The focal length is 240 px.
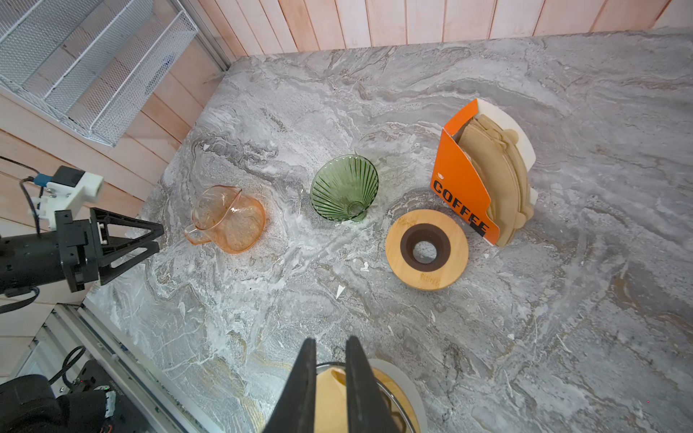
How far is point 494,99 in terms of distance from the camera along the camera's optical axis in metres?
0.388

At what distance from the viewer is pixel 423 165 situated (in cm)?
38.5

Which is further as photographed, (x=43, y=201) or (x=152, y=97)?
(x=152, y=97)

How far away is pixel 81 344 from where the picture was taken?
48.5 centimetres

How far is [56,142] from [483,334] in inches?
32.77

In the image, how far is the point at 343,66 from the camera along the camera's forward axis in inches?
21.51

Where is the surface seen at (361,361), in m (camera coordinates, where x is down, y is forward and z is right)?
(0.048, 0.082, 0.011)

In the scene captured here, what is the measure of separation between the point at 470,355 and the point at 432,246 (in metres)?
0.124

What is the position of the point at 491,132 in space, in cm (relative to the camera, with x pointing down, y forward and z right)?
(-8.2, 26.7, 17.9)

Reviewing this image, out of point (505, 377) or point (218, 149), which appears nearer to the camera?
point (505, 377)

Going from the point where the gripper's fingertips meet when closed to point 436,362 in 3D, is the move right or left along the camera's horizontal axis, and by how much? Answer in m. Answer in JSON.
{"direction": "right", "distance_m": 0.125}

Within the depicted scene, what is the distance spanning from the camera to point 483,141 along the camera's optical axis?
26.9 cm

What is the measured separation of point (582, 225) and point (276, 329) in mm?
414

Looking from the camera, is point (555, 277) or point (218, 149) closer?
point (555, 277)

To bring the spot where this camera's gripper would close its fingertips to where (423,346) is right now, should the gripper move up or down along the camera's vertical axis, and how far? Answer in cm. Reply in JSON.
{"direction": "down", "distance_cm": 10.1}

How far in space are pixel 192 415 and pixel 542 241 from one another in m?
0.522

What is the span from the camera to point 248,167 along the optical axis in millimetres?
523

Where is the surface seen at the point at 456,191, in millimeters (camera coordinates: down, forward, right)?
(-25, 304, 159)

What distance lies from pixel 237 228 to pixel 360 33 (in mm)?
468

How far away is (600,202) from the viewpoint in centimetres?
28.8

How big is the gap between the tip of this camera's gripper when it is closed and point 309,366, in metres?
0.019

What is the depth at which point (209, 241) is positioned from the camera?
477mm

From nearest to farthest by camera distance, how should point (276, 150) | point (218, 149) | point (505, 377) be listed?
point (505, 377)
point (276, 150)
point (218, 149)

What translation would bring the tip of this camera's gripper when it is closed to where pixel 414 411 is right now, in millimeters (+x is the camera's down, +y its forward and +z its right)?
(157, 174, 95)

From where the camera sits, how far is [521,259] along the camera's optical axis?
0.292 meters

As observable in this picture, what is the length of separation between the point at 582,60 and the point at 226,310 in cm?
66.3

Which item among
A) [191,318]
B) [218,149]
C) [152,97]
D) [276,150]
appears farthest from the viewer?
[152,97]
